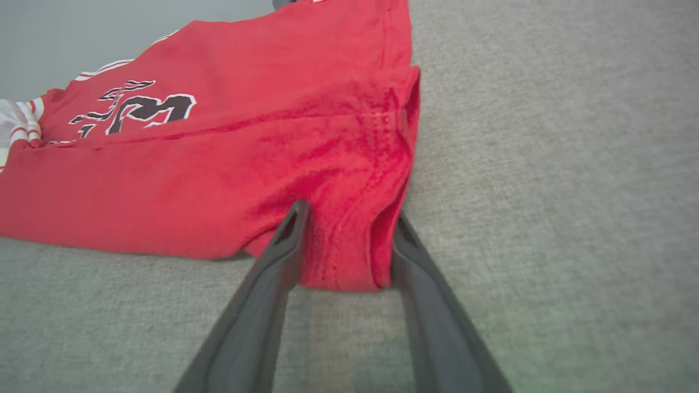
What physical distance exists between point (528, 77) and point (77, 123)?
335 mm

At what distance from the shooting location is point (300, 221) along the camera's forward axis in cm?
9.1

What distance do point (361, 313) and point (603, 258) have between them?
0.244 feet

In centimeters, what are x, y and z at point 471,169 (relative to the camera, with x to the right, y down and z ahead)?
(4.7, -0.9, 10.0)

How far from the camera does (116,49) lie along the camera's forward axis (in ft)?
1.810

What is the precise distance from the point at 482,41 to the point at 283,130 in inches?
4.54

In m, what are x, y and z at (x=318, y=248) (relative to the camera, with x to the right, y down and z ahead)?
(-0.011, 0.019, 0.094)

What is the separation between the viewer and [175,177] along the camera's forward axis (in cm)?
12.7

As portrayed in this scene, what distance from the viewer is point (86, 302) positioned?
0.367 feet

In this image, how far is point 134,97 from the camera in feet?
0.688

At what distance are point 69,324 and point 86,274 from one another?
2.2 centimetres

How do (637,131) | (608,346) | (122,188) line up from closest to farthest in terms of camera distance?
1. (608,346)
2. (637,131)
3. (122,188)

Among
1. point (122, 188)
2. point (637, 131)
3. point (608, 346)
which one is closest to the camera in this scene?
point (608, 346)

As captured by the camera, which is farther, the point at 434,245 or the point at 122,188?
the point at 122,188

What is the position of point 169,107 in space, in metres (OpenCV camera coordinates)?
(-0.124, -0.060, 0.182)

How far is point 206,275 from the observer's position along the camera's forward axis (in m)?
0.104

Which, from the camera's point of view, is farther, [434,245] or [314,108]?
[314,108]

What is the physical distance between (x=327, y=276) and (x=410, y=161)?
5.0cm

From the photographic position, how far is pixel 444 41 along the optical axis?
14.6 centimetres

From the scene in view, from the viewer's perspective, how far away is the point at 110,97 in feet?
0.769

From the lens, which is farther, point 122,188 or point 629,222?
point 122,188

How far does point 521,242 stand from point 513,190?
1.9cm

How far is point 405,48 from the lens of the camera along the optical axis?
0.149 metres
